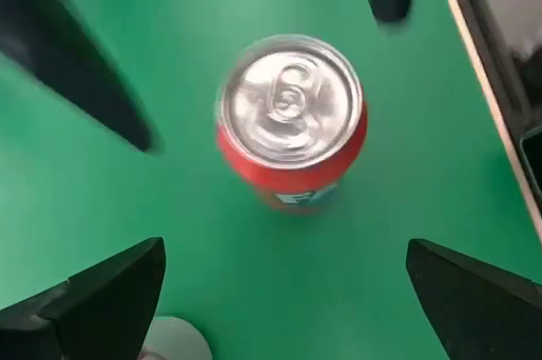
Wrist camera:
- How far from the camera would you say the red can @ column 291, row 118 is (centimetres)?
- about 12.6 centimetres
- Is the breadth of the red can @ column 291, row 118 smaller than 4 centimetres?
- no
